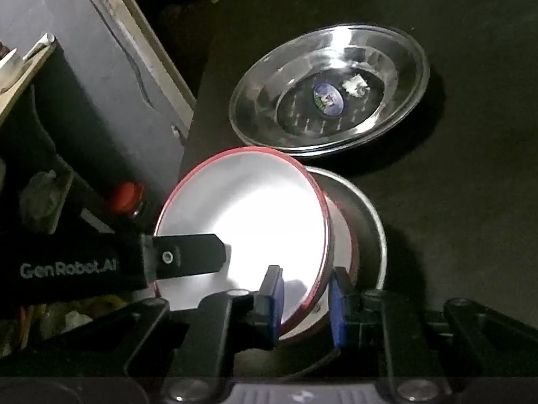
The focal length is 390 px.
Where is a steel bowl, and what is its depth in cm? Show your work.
Position in the image: (335, 86)
Edge pixels: (231, 123), (426, 58)
Size in the image = sqrt((426 - 231)**2 + (123 - 58)**2) = 206 px
Actual size ~ 16.4 cm
Depth = focal length * actual size / size in the image = 390 * 16.4 / 206 = 31.0 cm
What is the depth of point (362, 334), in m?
0.092
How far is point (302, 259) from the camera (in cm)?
15.6
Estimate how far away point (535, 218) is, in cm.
21.2
